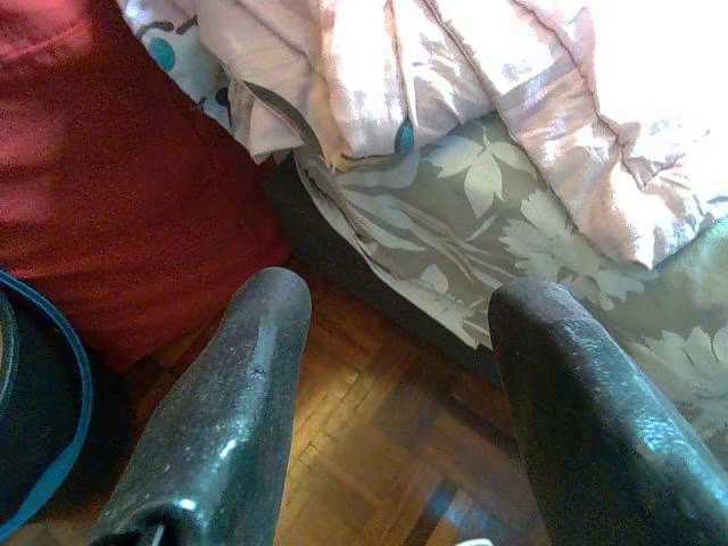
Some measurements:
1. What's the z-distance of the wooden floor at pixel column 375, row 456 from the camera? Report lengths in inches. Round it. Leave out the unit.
25
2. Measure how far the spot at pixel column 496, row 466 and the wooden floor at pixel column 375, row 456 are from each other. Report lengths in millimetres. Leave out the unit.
165
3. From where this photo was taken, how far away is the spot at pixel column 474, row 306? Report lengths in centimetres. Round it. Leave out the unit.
47
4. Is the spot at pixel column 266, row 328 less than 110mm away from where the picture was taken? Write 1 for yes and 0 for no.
1
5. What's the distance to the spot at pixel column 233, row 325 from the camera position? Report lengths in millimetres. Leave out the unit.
73
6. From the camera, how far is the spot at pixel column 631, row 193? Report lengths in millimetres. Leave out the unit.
291
